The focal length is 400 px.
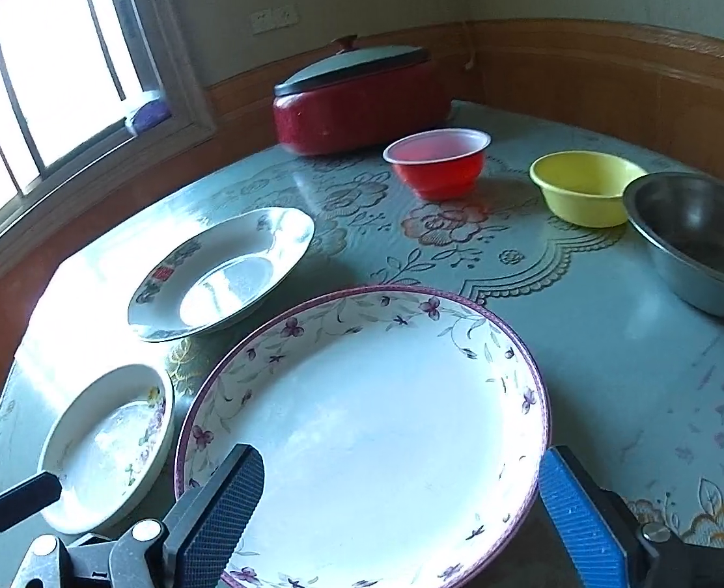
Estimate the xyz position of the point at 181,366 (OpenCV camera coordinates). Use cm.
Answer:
(-15.8, 5.9, 31.8)

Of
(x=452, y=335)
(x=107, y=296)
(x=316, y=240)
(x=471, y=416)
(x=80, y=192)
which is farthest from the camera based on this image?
(x=80, y=192)

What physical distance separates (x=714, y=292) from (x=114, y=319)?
0.588 metres

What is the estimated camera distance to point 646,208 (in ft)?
0.829

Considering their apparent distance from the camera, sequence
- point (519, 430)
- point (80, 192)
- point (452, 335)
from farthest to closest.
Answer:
1. point (80, 192)
2. point (452, 335)
3. point (519, 430)

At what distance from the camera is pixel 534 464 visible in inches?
5.89

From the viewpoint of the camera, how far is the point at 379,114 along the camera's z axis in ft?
1.959

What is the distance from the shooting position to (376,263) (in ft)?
1.178

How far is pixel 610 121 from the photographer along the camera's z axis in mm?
1069

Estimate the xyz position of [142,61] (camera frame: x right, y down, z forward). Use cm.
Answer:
(-81.2, -86.4, 111.9)

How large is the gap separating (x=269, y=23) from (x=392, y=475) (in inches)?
59.46

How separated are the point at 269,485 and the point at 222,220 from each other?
45.2 centimetres

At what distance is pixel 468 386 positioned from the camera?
8.49 inches

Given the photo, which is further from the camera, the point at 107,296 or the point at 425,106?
the point at 425,106

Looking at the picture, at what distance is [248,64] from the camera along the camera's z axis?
1.230m

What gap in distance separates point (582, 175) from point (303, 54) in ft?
4.221

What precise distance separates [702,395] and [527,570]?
0.148 metres

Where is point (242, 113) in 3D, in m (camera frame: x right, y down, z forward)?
(-0.444, -0.664, 1.315)

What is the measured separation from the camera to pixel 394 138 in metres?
0.624

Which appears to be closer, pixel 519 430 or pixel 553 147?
pixel 519 430

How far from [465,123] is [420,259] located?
0.442 metres

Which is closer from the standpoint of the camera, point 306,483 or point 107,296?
point 306,483

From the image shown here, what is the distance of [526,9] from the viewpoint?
111.8 centimetres
